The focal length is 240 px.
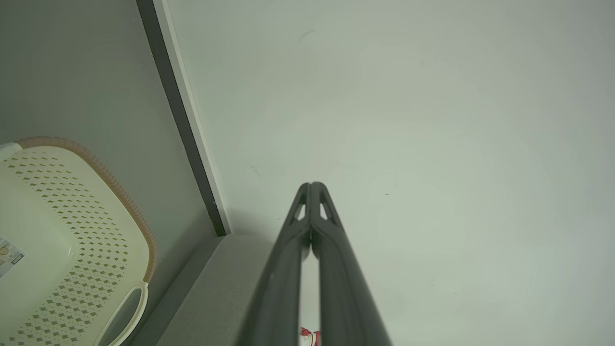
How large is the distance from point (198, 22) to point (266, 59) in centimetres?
15.7

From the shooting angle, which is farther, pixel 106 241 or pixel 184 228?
pixel 184 228

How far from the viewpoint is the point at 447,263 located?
26.87 inches

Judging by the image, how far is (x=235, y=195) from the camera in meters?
0.814

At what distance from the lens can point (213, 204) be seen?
82.8 centimetres

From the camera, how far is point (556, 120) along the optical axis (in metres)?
0.470

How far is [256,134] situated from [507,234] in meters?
0.723

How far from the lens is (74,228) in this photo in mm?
393

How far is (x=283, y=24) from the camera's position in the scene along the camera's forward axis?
0.469m

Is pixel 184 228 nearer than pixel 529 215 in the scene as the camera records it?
No

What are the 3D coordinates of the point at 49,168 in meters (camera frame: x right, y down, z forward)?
(-0.370, -0.020, 0.313)

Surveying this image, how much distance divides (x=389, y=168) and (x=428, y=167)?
91 millimetres

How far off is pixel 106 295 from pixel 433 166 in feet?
2.313

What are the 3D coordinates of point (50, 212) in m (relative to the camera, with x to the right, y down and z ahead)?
(-0.429, 0.049, 0.364)

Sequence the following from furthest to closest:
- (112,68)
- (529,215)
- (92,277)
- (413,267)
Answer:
(413,267) → (529,215) → (112,68) → (92,277)

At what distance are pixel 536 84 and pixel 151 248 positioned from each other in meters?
0.826

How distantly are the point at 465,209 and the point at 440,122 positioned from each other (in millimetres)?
260

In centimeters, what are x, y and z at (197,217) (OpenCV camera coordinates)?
(-37.3, 12.0, 78.7)

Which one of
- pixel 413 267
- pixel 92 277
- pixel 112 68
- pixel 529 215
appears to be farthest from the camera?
pixel 413 267

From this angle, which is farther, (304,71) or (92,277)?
(304,71)

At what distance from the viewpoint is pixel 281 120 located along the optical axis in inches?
24.29

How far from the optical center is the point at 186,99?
59.3 cm

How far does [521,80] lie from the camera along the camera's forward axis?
0.459 meters
